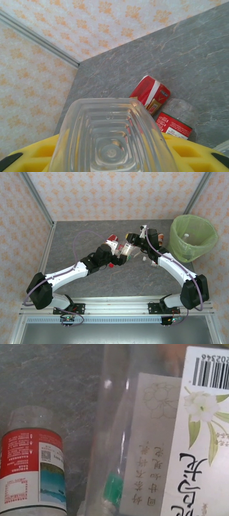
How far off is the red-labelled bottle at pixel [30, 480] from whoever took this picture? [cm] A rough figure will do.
23 cm

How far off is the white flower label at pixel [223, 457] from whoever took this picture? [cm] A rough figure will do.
8 cm

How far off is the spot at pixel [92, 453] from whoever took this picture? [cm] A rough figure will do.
33 cm

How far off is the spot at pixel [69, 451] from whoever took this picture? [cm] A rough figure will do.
33 cm

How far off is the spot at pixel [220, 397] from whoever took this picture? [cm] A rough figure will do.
8 cm

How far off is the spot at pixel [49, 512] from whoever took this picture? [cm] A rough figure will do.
22 cm

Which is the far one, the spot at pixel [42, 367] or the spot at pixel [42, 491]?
The spot at pixel [42, 367]

